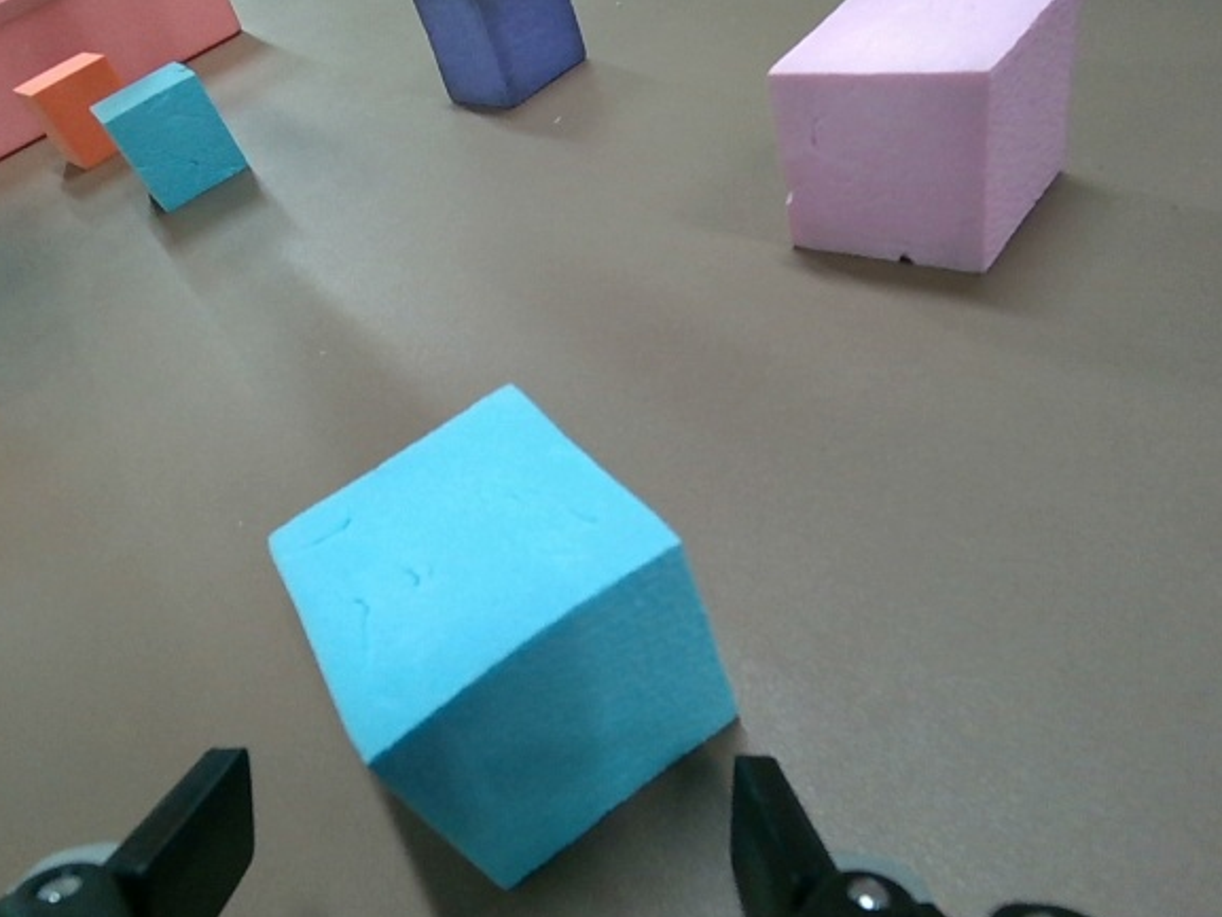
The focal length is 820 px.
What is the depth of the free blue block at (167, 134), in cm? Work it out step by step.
True span ≈ 7.7 cm
Opposite edges: (137, 81), (201, 191)
Span in pixels = √((201 − 137)² + (191 − 81)²) = 127 px
Depth = focal length × true span / span in pixels = 820 × 7.7 / 127 = 49.7 cm
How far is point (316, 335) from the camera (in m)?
0.35
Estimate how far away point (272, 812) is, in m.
0.20
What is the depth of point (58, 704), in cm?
24.4
